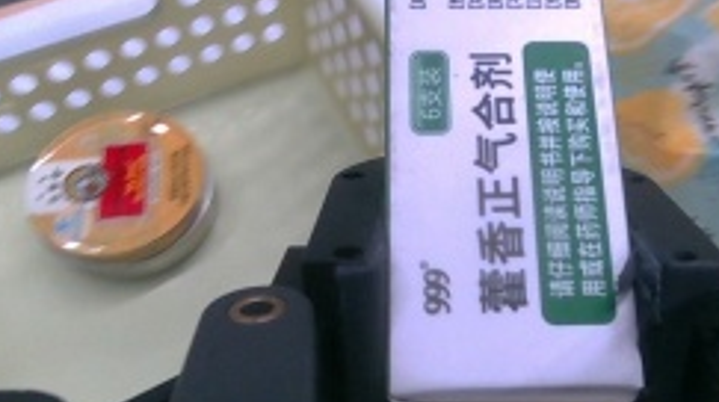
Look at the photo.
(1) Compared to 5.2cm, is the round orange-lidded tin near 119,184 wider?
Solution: Yes.
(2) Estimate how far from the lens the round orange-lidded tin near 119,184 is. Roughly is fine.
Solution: 0.25m.
